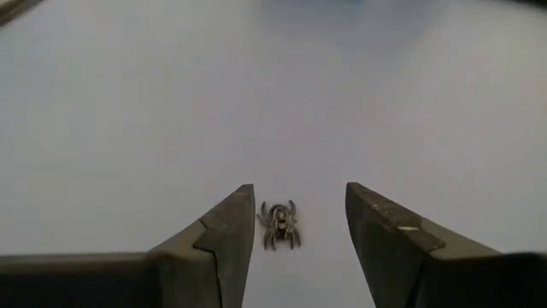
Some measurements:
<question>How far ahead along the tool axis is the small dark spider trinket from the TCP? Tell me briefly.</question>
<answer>About 2.1 inches.</answer>
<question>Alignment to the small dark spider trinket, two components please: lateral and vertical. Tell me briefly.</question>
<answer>Roughly 0.3 inches to the left and 1.7 inches down.</answer>
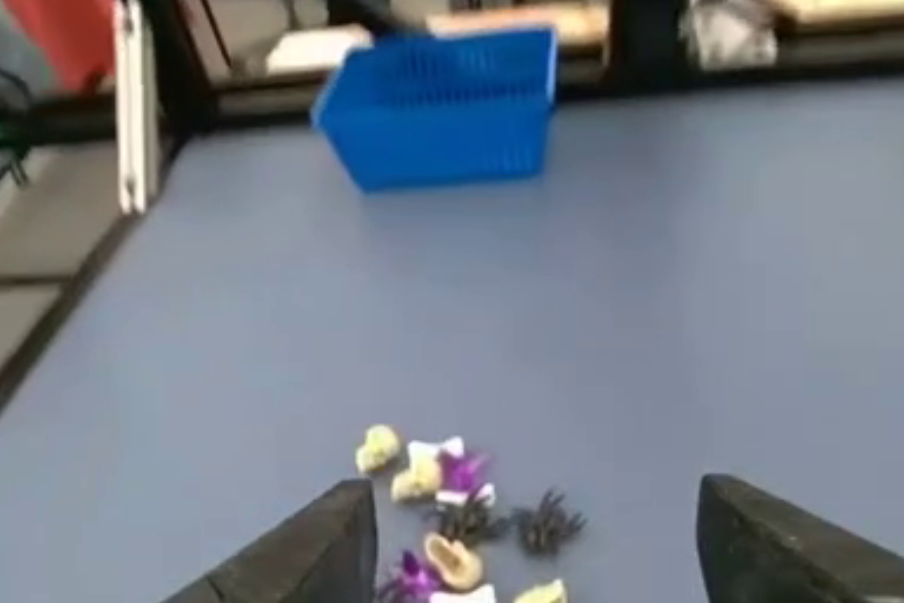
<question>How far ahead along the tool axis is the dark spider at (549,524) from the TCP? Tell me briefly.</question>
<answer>About 6.9 inches.</answer>
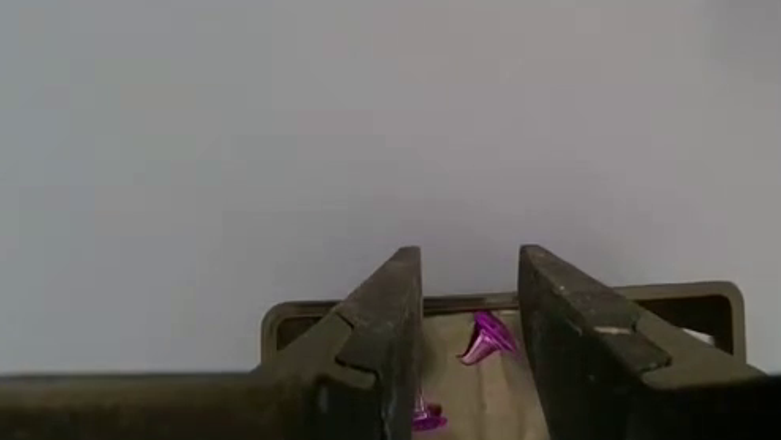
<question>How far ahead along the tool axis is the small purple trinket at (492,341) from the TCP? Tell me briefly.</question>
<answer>About 3.0 inches.</answer>
